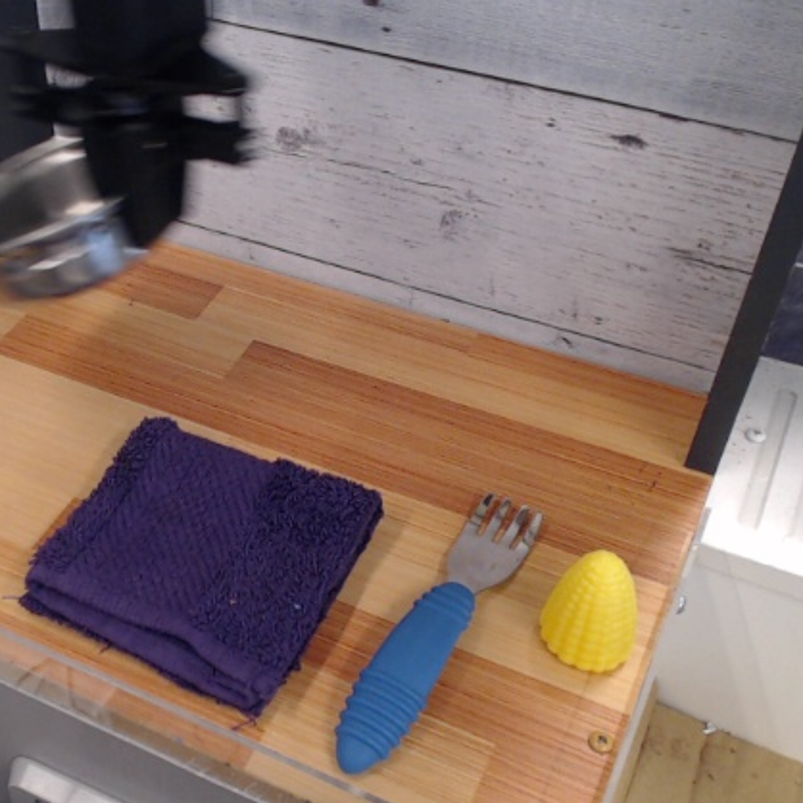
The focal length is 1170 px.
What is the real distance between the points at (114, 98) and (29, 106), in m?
0.036
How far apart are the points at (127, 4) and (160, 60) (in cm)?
2.7
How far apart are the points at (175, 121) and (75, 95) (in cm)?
4.1
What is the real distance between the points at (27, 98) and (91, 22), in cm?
5.9
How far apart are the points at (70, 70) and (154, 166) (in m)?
0.043
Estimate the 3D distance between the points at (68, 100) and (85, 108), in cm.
0.9
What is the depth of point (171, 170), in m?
0.428
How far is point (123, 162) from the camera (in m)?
0.410
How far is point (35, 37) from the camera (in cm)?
42.0
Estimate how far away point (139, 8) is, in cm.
37.8
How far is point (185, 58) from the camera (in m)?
0.395
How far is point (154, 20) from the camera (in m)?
0.386
